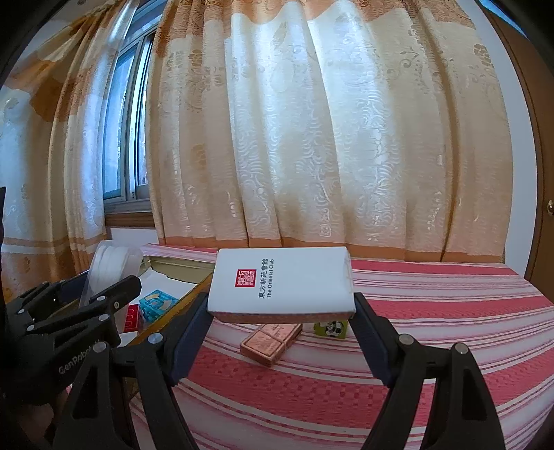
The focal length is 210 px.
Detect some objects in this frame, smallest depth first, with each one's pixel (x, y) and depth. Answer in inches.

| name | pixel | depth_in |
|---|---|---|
| red box | [246, 278] | 4.4 |
| white plastic container | [111, 263] | 5.4 |
| brown box | [261, 348] | 8.2 |
| red box | [133, 320] | 8.5 |
| green panda box | [338, 329] | 9.3 |
| blue packet | [154, 305] | 9.4 |
| open cardboard box | [199, 273] | 14.1 |

